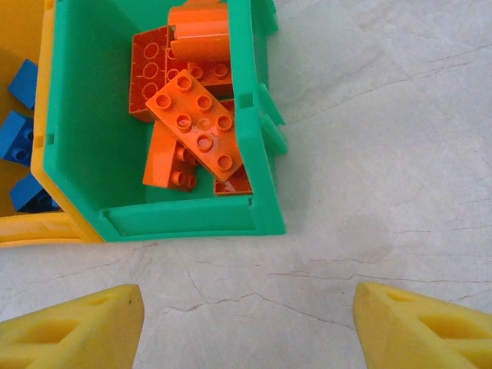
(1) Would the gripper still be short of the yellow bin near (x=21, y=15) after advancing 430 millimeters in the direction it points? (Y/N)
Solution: N
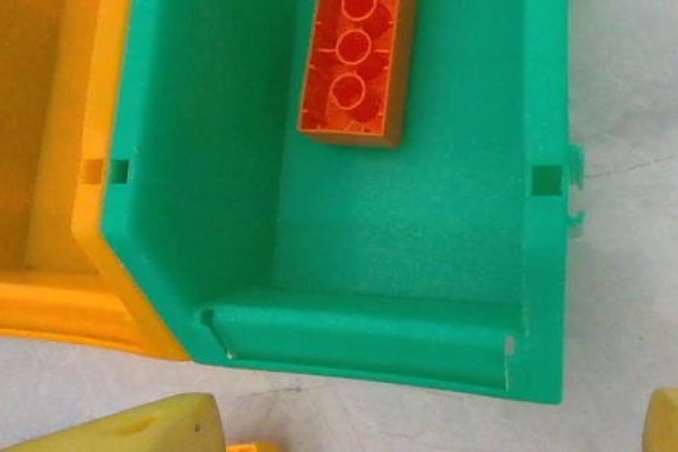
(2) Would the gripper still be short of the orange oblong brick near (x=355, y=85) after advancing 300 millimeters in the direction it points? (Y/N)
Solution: N
